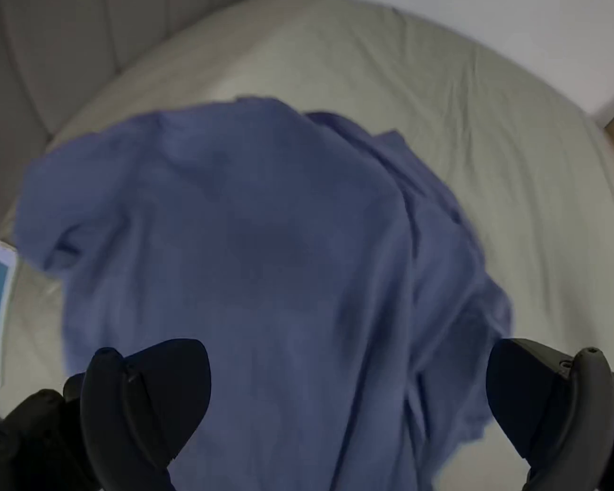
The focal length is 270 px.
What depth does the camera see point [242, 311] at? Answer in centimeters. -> About 19.4 centimeters.
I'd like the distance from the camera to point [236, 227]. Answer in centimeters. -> About 22.0 centimeters.
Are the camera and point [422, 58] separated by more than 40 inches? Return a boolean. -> False
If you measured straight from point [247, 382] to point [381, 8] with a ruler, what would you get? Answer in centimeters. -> About 91.2 centimeters.
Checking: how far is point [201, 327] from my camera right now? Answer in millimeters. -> About 186 millimeters.
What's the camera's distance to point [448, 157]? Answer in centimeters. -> About 29.3 centimeters.
